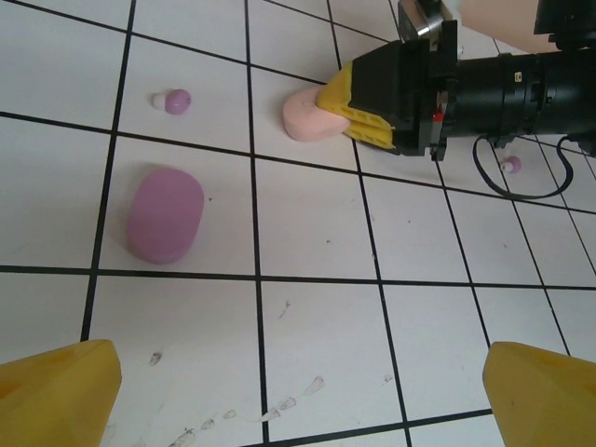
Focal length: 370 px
Q: I'm trying to figure out if the tiled worktop seen at column 410, row 279 or the purple case seen at column 166, row 216 is closer to the camera. Which?
A: the purple case
Q: Find the distance between the lilac earbud seen at column 177, row 101 and the camera. Report lengths in cm.
A: 27.3 centimeters
Q: In three-dimensional space, how far apart are the lilac earbud seen at column 177, row 101 and pixel column 380, row 130? Report lengths in cm.
A: 16.4 centimeters
Q: Pixel column 129, row 282: less than 10 centimeters from camera?
A: no
Q: Depth of the pink case seen at column 306, row 116 from the viewer? Report lengths in cm.
A: 30.4 centimeters
